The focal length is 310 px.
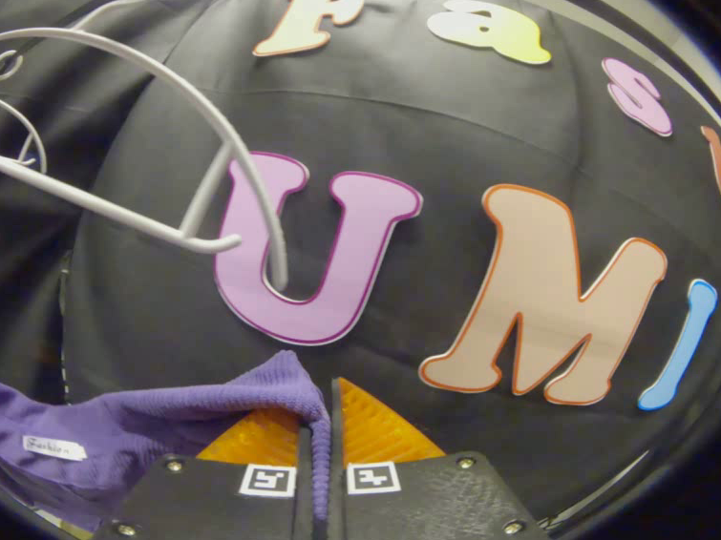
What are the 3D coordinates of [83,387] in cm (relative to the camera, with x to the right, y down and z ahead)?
(-60.7, 32.4, 42.0)

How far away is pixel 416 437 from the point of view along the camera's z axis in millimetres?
95

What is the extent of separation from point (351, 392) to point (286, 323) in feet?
0.913

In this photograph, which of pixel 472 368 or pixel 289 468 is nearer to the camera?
pixel 289 468

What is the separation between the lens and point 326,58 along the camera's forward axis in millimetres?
409

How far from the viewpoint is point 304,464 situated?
0.255 ft

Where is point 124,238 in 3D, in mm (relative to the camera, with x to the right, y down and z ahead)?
(-426, -62, 430)

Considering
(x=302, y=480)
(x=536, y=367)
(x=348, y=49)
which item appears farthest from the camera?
(x=348, y=49)

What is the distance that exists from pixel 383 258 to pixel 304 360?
184 mm

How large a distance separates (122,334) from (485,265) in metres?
0.605

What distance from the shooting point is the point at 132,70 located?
0.374 m

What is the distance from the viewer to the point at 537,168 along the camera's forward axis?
0.336m

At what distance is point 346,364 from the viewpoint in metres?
0.376

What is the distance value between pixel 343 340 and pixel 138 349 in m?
0.373

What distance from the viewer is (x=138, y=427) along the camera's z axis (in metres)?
0.109

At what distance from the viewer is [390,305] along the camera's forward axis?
0.371 meters

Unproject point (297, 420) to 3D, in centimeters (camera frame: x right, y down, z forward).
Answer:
(-2.3, 6.8, 10.5)

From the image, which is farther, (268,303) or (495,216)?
(268,303)

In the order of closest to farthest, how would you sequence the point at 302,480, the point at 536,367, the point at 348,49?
the point at 302,480 < the point at 536,367 < the point at 348,49

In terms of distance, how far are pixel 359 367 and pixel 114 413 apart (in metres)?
0.302

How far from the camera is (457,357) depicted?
13.78 inches

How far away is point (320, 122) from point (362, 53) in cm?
18.5

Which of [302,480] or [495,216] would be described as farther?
[495,216]
